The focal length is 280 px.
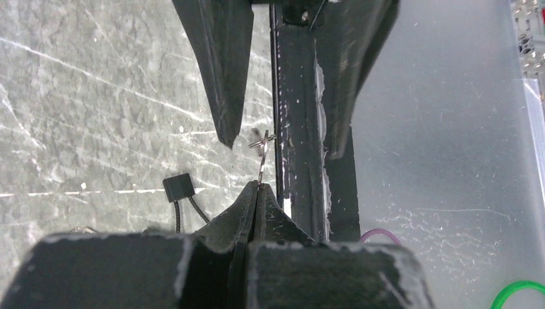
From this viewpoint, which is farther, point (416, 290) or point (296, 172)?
point (296, 172)

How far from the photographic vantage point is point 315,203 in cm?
41.6

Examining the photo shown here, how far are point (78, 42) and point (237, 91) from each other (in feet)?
1.234

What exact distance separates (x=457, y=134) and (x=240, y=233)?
53.7cm

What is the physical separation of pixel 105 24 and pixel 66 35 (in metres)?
0.052

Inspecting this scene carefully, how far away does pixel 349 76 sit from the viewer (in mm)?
98

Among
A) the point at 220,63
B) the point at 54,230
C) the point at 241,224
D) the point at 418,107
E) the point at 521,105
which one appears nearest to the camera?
the point at 241,224

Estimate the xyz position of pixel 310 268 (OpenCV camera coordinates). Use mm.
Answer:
(4, 13, 32)

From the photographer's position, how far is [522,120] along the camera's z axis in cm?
53.1

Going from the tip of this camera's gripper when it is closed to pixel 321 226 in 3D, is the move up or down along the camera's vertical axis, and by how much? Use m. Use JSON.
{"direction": "down", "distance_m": 0.087}

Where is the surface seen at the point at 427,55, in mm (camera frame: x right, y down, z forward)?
(284, -183, 502)

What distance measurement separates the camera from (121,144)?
0.371 meters

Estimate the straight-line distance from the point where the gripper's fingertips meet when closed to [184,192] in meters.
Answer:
0.238

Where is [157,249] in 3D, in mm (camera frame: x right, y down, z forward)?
(-14, 11, 33)

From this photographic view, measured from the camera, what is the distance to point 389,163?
1.479 ft

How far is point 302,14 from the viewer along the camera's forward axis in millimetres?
453

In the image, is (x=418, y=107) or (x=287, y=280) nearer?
(x=287, y=280)

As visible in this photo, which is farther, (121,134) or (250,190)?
(121,134)

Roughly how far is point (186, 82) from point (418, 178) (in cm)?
39.9

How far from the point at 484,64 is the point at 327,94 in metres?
0.343

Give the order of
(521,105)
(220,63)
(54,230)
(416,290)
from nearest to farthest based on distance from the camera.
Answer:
(416,290), (220,63), (54,230), (521,105)

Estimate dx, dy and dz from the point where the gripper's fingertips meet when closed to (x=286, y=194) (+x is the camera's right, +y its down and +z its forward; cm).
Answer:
(2.8, 3.8, 26.1)

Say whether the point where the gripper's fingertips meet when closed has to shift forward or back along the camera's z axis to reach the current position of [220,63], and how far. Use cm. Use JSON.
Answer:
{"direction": "back", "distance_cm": 4.0}

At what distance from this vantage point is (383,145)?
17.86 inches

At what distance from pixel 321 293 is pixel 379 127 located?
46.4 centimetres

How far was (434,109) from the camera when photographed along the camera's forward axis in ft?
1.599

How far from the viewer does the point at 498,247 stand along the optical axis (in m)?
0.475
